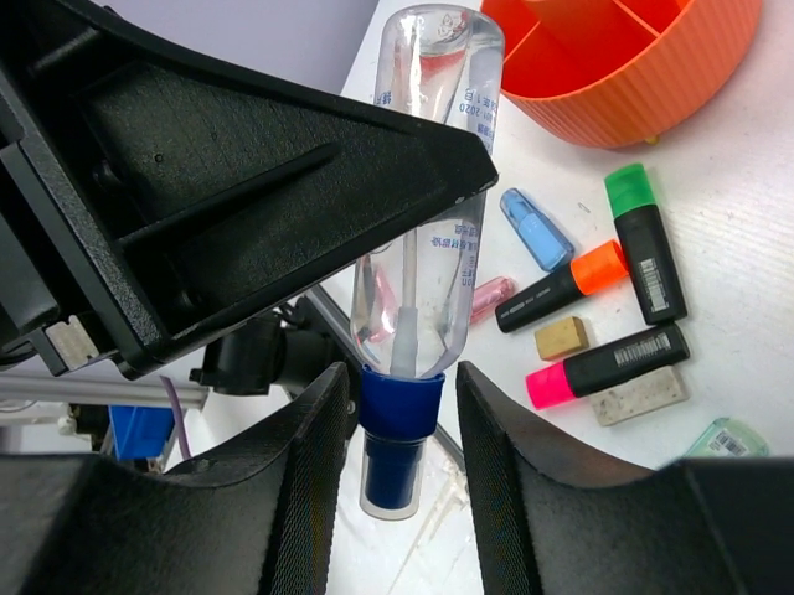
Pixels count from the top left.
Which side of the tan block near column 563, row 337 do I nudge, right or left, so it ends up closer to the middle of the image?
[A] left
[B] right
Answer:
[B] right
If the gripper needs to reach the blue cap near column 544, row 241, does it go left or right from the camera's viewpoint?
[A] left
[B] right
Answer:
[B] right
